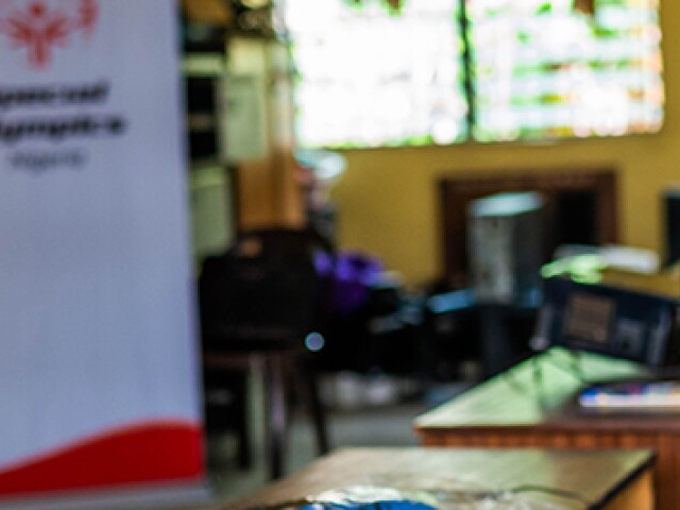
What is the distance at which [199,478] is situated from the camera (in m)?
5.06

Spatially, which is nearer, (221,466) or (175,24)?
(175,24)

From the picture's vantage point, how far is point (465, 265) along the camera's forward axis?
30.8 feet

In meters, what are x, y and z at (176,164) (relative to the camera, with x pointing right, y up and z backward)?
(-0.50, 0.28, -4.87)

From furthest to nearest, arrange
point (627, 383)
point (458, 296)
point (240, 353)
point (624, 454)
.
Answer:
1. point (458, 296)
2. point (240, 353)
3. point (627, 383)
4. point (624, 454)

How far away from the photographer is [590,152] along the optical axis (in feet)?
30.3

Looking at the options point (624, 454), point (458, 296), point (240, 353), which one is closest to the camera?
point (624, 454)

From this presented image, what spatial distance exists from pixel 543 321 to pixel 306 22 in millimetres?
6434

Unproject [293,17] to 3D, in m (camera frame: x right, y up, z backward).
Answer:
(-0.28, 1.44, -9.55)

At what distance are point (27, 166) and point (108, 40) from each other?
1.49 feet

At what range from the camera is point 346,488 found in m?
1.99

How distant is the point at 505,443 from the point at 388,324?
467 centimetres

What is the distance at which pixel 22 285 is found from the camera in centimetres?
483

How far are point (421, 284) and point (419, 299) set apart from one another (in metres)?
1.37

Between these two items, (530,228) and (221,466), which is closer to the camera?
(530,228)

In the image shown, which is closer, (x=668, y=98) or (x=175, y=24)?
(x=175, y=24)

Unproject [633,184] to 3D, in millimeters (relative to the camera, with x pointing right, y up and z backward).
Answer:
(1720, 414, -9129)

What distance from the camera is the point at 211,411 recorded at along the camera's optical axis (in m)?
5.99

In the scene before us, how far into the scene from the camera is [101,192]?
15.9ft

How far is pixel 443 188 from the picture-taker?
9.46 m

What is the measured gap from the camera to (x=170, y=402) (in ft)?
16.3

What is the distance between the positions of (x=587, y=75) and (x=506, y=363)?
5.08 meters

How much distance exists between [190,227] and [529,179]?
14.1 feet
